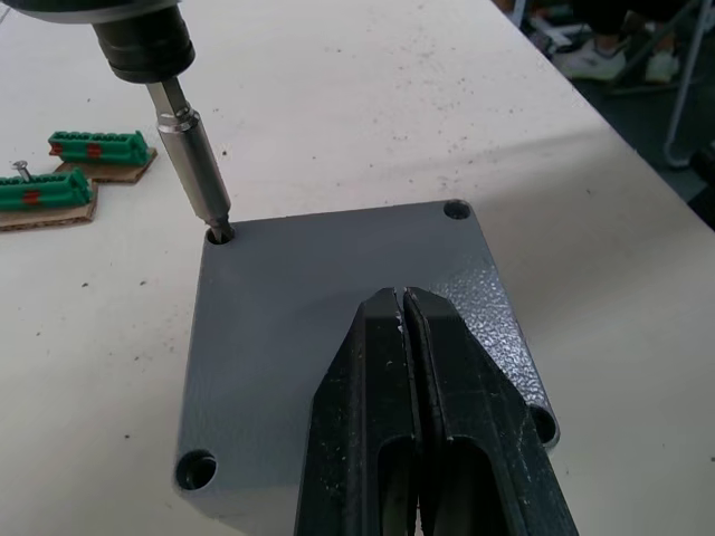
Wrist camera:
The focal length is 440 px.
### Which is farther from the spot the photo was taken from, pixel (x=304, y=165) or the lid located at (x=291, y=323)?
pixel (x=304, y=165)

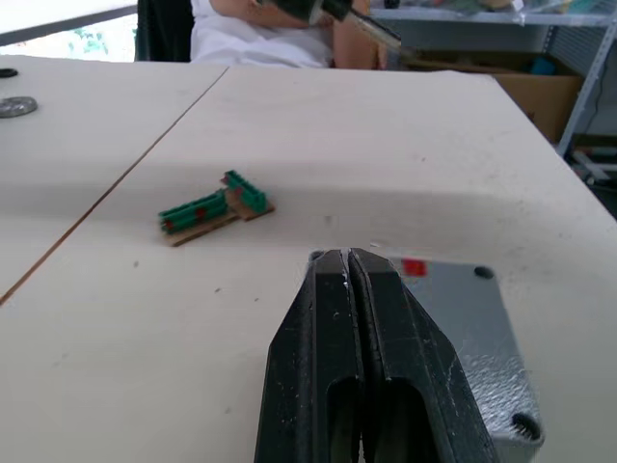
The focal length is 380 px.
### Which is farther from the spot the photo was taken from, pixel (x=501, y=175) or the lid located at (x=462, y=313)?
pixel (x=501, y=175)

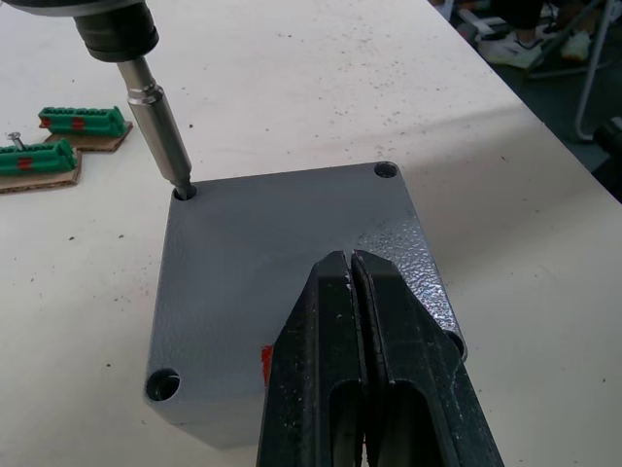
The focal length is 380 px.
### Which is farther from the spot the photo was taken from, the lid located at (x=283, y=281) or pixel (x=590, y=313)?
pixel (x=590, y=313)

